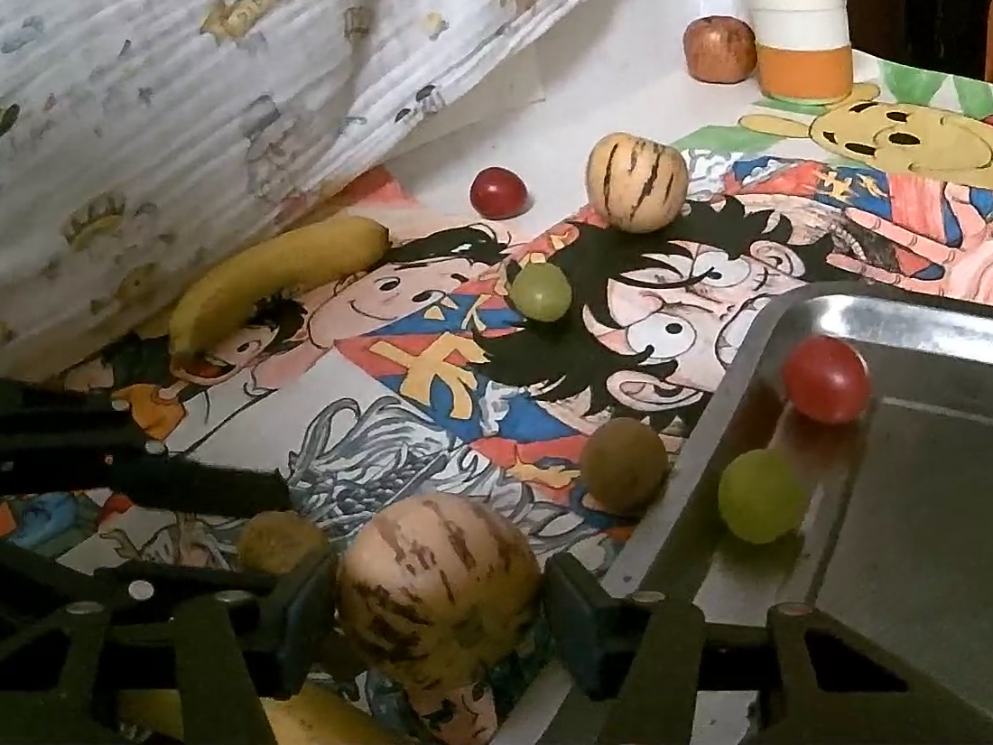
If the round brown fruit near (625, 462) is dragged toward the banana, which side of the round brown fruit near (625, 462) trails, left or right? right
If I put my fingers on the right side of the striped melon, from the camera's view, are they between the striped melon and the round brown fruit near (625, 462)? yes
A vertical partition drawn in the image halfway between the green grape near (760, 496) and the banana splits the picture in two. Which part holds the banana: left or right? left
Splitting the photo down the middle, which half would be wrong to throw away if the red grape near (825, 381) is needed, right or left? right
